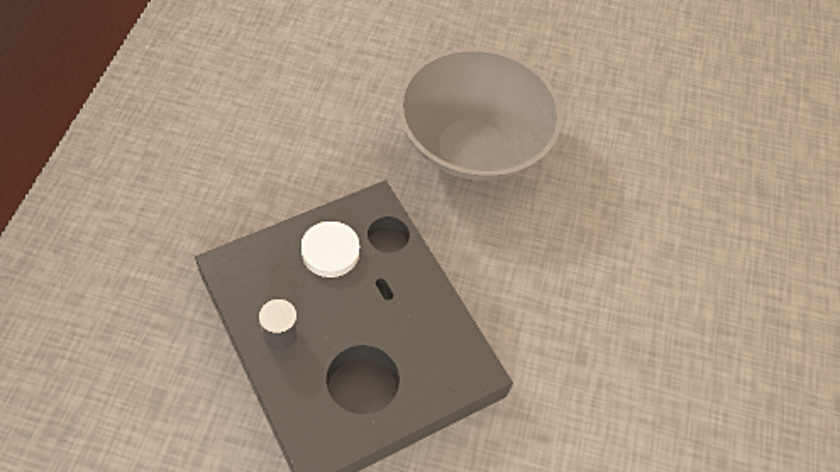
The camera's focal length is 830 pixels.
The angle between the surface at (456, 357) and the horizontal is 0 deg.
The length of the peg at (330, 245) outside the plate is 0.008 m.
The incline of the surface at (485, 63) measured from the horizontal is 65 deg.
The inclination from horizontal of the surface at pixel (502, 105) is 49 deg.
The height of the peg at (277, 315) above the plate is 0.026 m.
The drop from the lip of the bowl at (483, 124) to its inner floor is 0.045 m.
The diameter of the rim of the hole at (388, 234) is 0.030 m.
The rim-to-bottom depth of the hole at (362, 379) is 0.024 m.
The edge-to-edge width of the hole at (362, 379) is 0.047 m.
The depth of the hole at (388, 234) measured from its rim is 0.016 m.
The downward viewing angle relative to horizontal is 58 deg.
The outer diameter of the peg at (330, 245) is 0.040 m.
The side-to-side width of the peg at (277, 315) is 0.023 m.
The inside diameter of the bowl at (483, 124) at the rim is 0.116 m.
